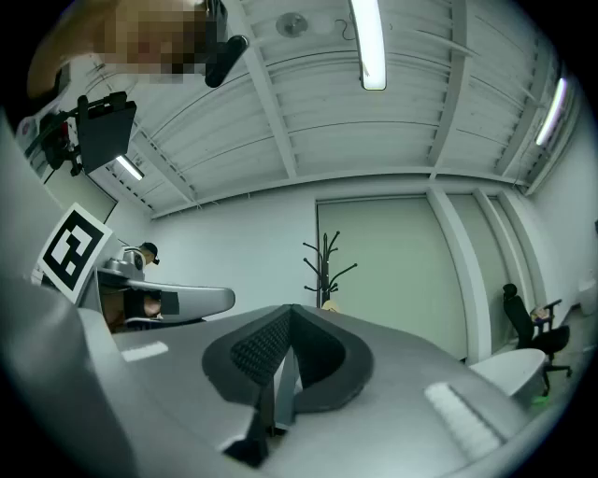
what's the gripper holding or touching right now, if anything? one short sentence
it doesn't look like the gripper is holding anything.
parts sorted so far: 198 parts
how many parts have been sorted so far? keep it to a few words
198 parts
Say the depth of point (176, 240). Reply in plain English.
It's 2.14 m away.
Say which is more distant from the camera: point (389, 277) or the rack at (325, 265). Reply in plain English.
Point (389, 277) is further away.
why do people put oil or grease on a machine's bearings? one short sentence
it cuts down friction and wear so the parts turn smoothly.
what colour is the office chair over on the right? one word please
black
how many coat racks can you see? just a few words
just one
